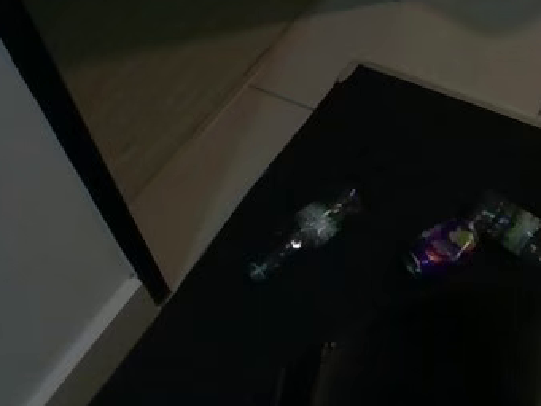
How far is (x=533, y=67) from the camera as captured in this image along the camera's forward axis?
1.090 m

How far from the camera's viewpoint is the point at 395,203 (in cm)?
92.4

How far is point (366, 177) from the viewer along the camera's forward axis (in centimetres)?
96.5

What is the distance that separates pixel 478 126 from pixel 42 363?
0.698 m

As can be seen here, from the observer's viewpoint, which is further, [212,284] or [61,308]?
[212,284]

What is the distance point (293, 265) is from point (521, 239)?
30.3cm

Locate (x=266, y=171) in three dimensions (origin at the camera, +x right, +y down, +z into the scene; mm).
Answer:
(-4, -45, 1000)

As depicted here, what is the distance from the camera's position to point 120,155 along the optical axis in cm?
106.3

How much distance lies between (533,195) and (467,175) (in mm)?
100

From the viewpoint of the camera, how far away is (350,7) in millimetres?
1238

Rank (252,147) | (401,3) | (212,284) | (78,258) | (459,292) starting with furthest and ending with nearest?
(401,3) > (252,147) > (212,284) > (78,258) > (459,292)

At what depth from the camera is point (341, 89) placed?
109.0 cm

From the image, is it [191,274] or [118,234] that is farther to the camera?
[191,274]

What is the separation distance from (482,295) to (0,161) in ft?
1.858

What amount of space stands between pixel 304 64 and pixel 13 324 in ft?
2.243

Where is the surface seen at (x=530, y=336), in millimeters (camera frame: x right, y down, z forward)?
(23, 12, 55)

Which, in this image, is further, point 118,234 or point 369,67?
point 369,67

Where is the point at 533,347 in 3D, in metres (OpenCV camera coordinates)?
(0.023, 0.013, 0.054)

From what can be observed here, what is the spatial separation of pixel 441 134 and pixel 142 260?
49.5cm

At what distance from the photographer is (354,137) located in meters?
1.018

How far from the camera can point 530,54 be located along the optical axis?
3.644ft

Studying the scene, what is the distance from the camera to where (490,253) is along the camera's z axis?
839mm

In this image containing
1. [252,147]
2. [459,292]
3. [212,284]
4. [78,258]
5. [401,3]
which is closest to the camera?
[459,292]
